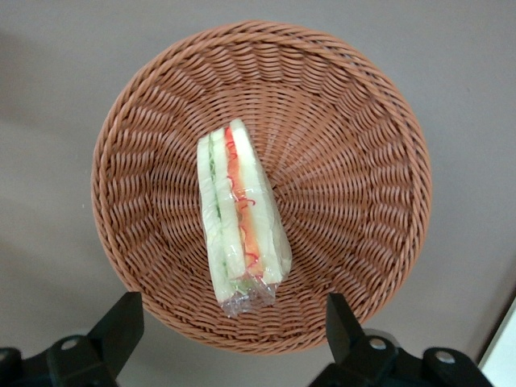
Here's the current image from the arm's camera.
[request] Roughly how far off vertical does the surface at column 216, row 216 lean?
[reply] around 46 deg
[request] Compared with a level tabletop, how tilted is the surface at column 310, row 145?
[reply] around 4 deg
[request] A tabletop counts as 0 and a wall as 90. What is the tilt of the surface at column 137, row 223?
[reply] around 59 deg
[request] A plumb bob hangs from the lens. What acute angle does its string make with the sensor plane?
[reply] around 78 deg
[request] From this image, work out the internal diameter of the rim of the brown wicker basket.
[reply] around 27.2 centimetres
